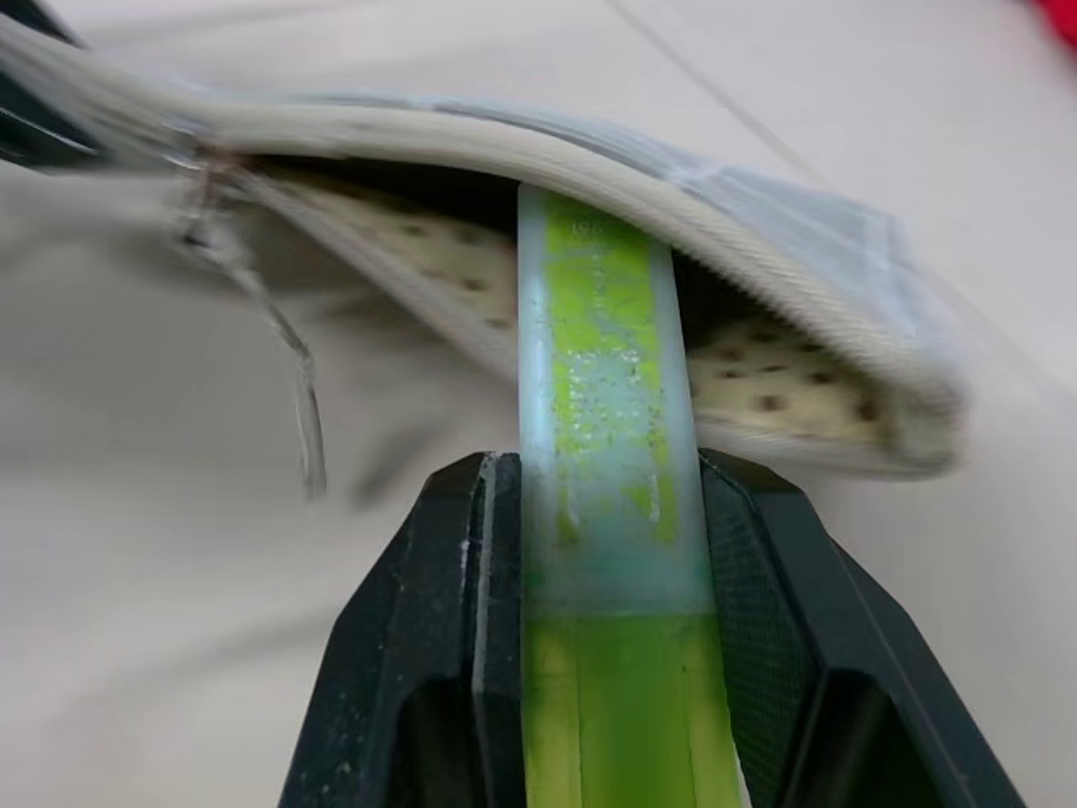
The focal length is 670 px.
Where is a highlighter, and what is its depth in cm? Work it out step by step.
Pixel: (603, 504)
Edges: (522, 497), (702, 494)
Size in pixels = √((702 - 522)² + (497 - 494)²) = 180 px
Real size ≈ 2.4 cm
Depth = focal length · real size / size in pixels = 670 · 2.4 / 180 = 8.9 cm
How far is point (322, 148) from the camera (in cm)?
9.4
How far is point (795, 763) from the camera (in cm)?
6.2
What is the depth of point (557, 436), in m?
0.09
